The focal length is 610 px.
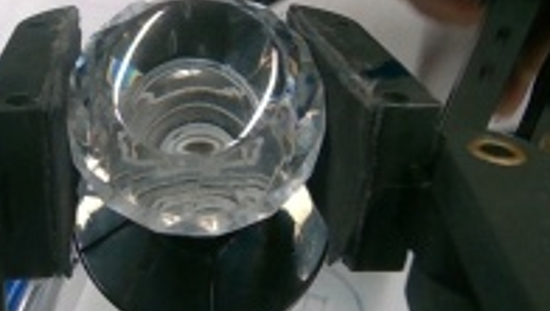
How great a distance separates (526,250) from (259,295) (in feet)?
0.173

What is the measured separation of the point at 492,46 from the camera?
163 mm

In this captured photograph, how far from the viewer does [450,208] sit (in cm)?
8.1

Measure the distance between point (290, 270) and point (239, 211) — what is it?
0.078ft

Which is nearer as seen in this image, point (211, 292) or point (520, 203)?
point (520, 203)

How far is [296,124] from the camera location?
0.096 metres

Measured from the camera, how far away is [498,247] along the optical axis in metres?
0.069

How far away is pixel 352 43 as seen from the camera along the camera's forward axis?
3.98 inches

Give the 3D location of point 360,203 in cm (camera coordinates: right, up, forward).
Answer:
(1.1, -0.7, 9.1)

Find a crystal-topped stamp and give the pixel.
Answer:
(195, 110)

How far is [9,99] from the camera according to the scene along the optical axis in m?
0.077

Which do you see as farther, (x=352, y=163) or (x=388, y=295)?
(x=388, y=295)

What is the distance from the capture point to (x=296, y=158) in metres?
0.096

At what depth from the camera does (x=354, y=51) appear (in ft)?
0.322

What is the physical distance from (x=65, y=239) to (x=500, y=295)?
0.181 ft

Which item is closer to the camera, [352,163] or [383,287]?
[352,163]

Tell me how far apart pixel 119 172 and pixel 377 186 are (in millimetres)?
37

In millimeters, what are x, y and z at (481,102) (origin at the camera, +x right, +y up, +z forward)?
(50, 14, 163)
